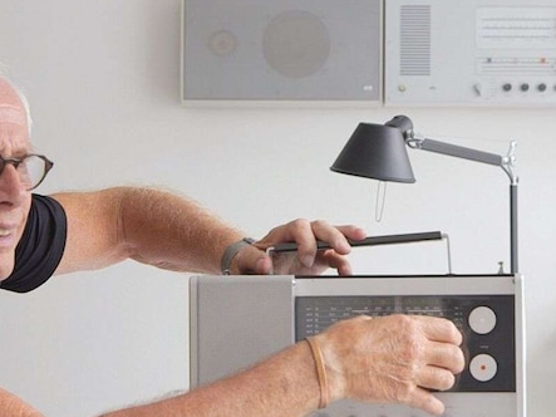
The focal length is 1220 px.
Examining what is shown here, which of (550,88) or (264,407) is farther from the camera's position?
(550,88)

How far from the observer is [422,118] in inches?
156

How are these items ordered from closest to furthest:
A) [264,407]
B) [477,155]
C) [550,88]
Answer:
[264,407]
[477,155]
[550,88]

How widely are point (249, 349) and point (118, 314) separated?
251cm

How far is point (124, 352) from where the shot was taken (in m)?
3.96

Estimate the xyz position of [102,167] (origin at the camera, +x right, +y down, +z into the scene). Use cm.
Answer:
(-57, -13, 399)

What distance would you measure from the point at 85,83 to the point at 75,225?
70.4 inches

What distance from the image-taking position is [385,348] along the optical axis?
56.0 inches

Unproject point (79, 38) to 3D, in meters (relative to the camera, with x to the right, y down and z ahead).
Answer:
(-0.65, -0.56, 4.04)

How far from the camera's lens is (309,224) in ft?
5.71

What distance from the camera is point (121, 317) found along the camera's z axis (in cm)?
397

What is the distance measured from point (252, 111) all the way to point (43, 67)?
0.71 m

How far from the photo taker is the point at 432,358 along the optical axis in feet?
4.74

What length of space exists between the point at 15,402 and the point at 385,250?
265cm

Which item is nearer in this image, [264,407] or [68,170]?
[264,407]

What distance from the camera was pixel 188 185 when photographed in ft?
13.0

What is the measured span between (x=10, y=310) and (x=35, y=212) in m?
1.90

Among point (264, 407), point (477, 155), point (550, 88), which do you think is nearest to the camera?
point (264, 407)

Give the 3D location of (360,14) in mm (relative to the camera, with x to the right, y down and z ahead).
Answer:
(261, -609, 3864)

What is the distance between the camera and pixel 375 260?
3.93m

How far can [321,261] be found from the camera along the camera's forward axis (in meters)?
1.84

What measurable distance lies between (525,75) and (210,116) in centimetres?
101

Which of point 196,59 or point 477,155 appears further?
point 196,59
